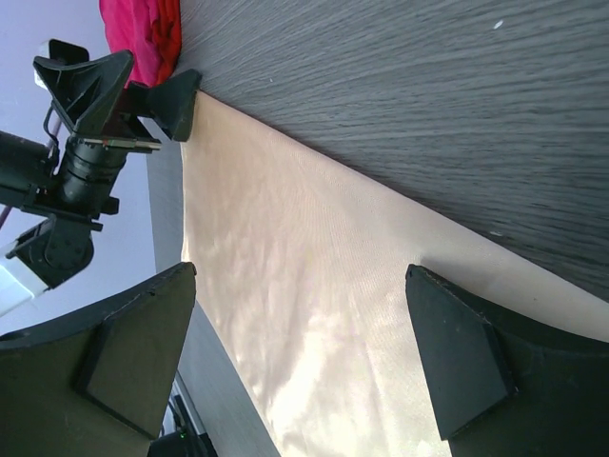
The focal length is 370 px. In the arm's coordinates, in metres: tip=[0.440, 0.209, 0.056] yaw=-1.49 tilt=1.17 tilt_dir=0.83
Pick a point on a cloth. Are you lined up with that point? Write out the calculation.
Cloth: at (301, 247)
Where the gripper would land, going straight down: (379, 260)
Offset right in the picture ≈ -0.071 m
Offset up in the picture ≈ -0.005 m, ignoring height (the point only appears above the landing spot because of the viewpoint)
Picture right, in the arm's axes = (cos(yaw), sin(yaw)) = (cos(-1.49), sin(-1.49)) = (0.081, -0.997)
Picture up, in the arm's axes = (-sin(yaw), cos(yaw)) = (0.997, 0.081)
Move = offset right × picture right + offset up × picture up = -0.071 × (0.081, -0.997) + (-0.005) × (0.997, 0.081) = (-0.011, 0.070) m
Goal = tip + move = (0.440, 0.209) + (-0.011, 0.070) = (0.429, 0.279) m
Distance to move = √((-0.011)² + 0.070²) = 0.071 m
Lined up (within 0.02 m)? 0.071 ≥ 0.02, so no
